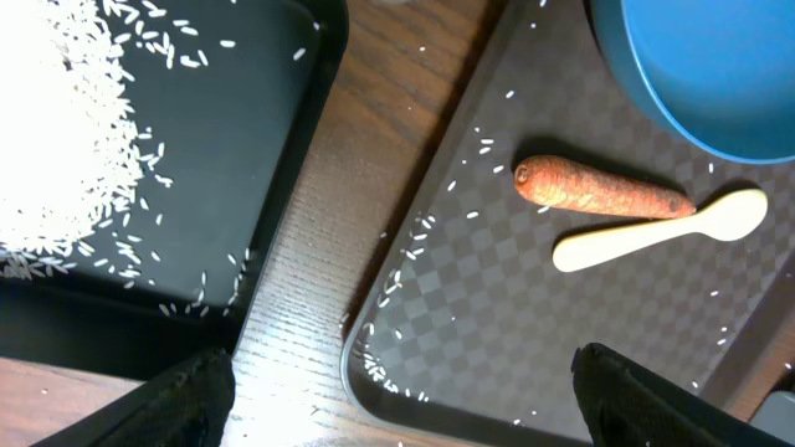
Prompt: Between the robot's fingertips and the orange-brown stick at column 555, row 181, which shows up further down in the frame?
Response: the robot's fingertips

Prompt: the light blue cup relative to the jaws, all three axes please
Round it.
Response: right by 0.17 m; up by 0.06 m; forward by 0.18 m

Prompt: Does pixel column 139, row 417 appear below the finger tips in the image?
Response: yes

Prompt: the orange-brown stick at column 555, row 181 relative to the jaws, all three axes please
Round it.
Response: right by 0.08 m; up by 0.00 m; forward by 0.12 m

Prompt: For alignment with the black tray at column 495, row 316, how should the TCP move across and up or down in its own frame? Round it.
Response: right by 0.06 m; down by 0.09 m

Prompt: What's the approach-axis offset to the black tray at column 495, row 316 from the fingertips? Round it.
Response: 0.13 m

